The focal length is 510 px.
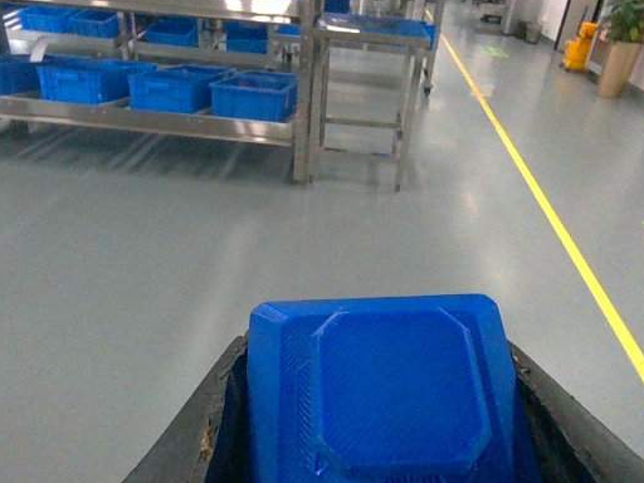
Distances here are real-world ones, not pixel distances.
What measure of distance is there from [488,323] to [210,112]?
2524 mm

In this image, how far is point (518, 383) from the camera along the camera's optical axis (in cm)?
7.9

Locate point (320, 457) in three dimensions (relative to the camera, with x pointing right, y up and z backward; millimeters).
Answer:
(0, -31, -71)

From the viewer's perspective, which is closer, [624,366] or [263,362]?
[263,362]

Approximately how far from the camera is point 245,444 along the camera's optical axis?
0.085 m

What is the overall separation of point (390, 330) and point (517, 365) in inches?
0.84

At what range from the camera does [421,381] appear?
77 millimetres

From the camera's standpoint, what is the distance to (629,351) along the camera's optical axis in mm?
1694

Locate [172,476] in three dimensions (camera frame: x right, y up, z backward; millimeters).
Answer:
(-18, -29, -63)

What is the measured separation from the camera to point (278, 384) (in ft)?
0.256

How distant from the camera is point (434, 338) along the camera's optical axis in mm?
82

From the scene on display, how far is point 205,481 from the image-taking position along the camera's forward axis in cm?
6.6

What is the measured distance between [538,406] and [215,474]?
0.155 feet

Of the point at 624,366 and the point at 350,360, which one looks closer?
the point at 350,360

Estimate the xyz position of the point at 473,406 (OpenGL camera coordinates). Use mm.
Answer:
(23, -25, -75)

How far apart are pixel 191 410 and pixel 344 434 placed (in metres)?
0.022

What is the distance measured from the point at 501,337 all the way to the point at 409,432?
2.4 cm

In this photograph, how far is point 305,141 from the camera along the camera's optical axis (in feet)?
8.375

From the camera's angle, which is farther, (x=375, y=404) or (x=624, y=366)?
(x=624, y=366)

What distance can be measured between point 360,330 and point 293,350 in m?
0.011

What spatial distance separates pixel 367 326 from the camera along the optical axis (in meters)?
0.082
